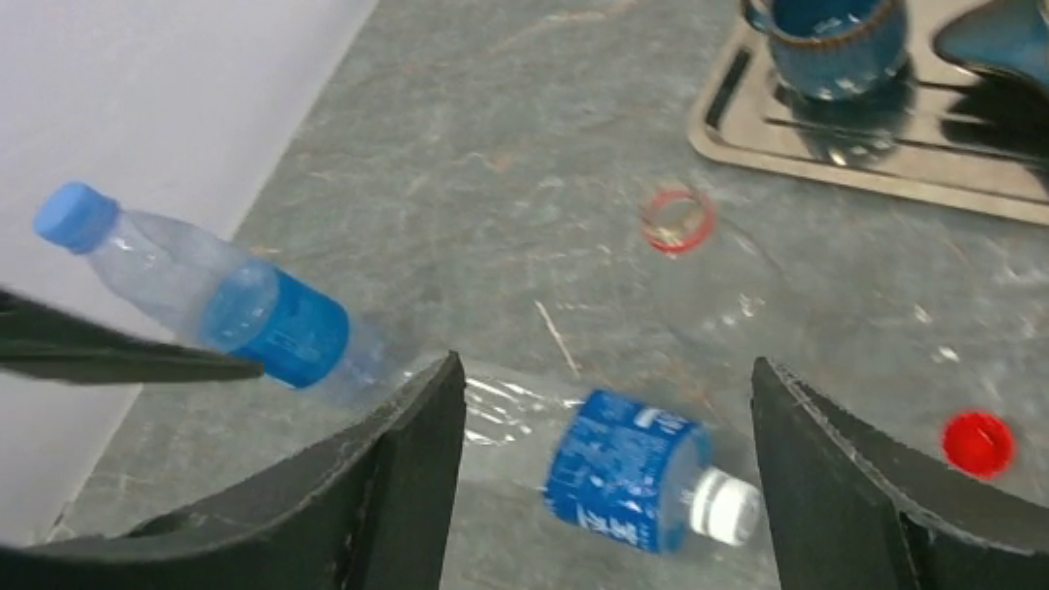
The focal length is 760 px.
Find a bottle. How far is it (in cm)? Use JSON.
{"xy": [632, 474], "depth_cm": 35.9}
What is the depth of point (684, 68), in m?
0.554
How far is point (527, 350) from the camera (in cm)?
49.1
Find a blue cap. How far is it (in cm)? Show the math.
Position in the image: (74, 214)
Edges: (46, 198), (106, 238)
Size in the image = sqrt((106 - 46)^2 + (238 - 198)^2) = 72 px
Real size: about 3.5 cm
Distance = focal length * real size / size in the image = 760 * 3.5 / 72 = 36.9 cm
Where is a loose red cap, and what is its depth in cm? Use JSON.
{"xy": [978, 443], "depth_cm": 35.3}
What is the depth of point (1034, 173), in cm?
41.0
